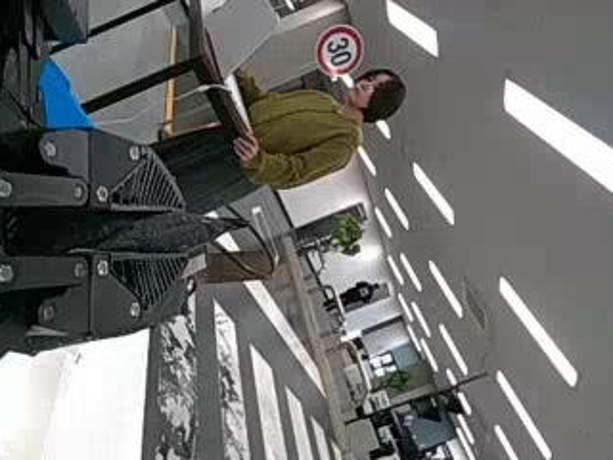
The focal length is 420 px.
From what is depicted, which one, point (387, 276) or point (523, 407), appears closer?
point (523, 407)

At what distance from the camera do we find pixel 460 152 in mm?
4610

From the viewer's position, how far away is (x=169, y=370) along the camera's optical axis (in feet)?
7.318

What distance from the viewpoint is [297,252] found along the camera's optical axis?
8228 mm

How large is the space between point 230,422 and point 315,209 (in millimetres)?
6151

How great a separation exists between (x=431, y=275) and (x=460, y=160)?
311.4cm

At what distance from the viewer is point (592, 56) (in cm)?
230.4

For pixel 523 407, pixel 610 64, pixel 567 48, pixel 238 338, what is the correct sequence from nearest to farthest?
1. pixel 610 64
2. pixel 567 48
3. pixel 238 338
4. pixel 523 407

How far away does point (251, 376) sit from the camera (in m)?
3.446

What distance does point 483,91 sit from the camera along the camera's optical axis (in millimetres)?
3646

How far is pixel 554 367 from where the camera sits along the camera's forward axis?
4.227 m

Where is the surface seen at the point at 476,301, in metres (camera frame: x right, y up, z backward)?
(2.442, -1.035, -5.930)

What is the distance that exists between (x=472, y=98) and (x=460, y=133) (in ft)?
1.849

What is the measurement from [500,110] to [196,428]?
329.8cm

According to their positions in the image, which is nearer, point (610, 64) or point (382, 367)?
point (610, 64)

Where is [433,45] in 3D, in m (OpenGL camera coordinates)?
(1.301, 1.890, -4.190)

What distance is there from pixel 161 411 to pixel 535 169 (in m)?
3.152

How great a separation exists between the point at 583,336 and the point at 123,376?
392.6 centimetres

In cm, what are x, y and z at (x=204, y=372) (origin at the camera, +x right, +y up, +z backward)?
(-62.3, -87.1, -254.6)

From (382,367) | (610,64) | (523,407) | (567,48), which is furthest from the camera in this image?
(382,367)

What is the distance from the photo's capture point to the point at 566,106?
8.708ft

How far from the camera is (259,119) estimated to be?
68.09 inches

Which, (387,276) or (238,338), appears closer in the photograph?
(238,338)
